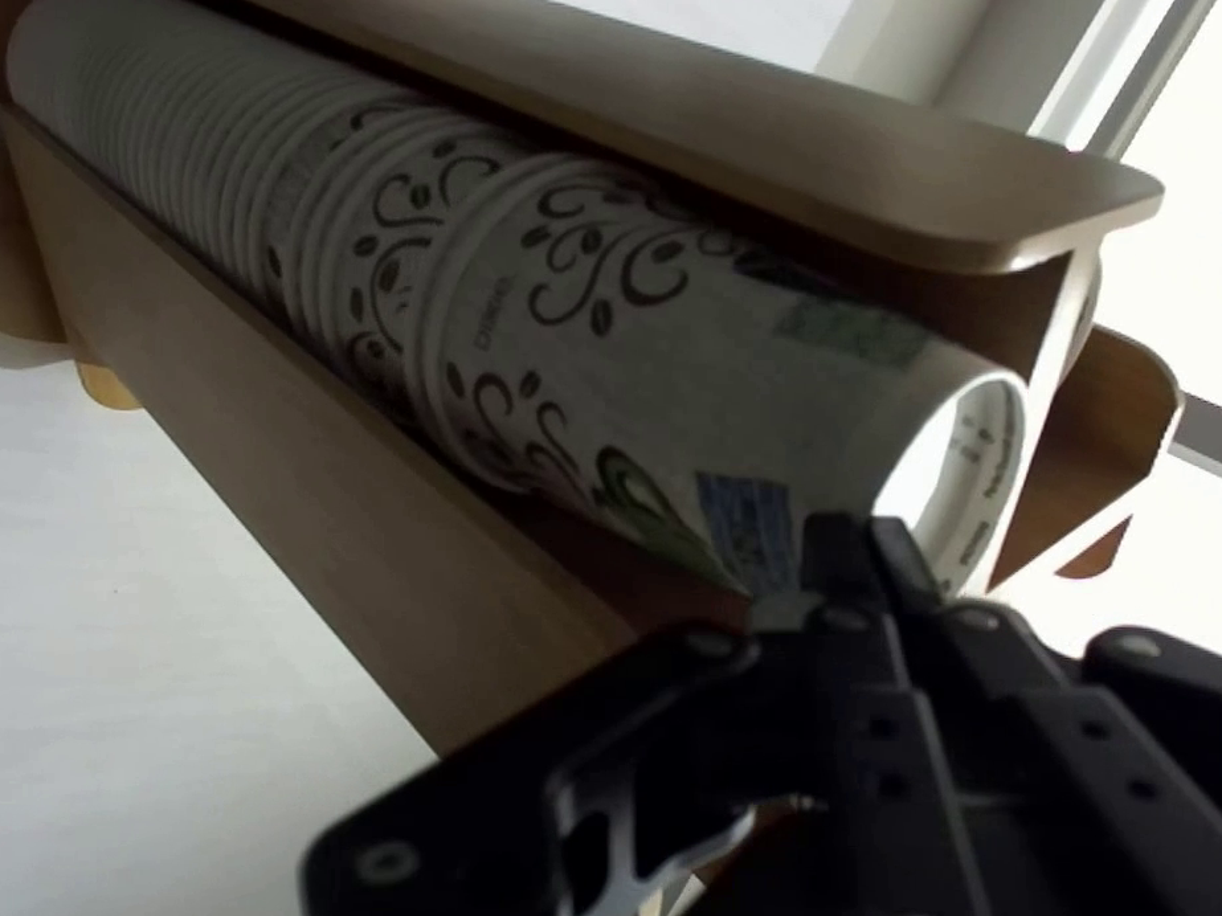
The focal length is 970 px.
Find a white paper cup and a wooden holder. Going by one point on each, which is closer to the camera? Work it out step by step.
White paper cup: at (671, 385), depth ≈ 19.3 cm
Wooden holder: at (477, 593), depth ≈ 21.6 cm
Compare the depths: 19.3 < 21.6
Answer: white paper cup
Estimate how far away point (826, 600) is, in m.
0.134
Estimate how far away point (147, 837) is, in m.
0.693
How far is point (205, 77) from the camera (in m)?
0.306
